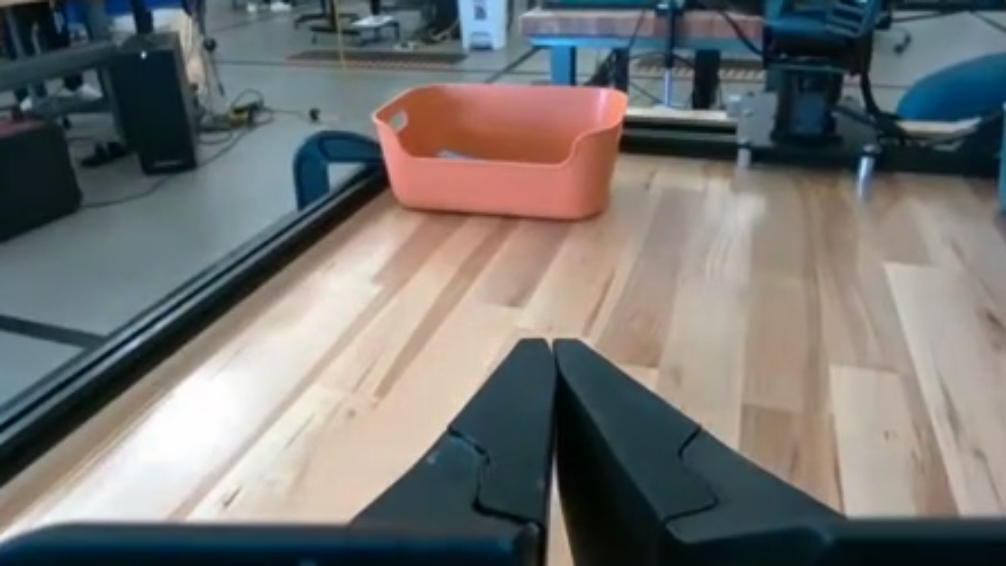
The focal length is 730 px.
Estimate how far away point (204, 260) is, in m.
2.569
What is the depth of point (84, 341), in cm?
209.7
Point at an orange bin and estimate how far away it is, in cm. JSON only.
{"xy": [461, 165], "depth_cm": 58.1}
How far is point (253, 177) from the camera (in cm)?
336.2
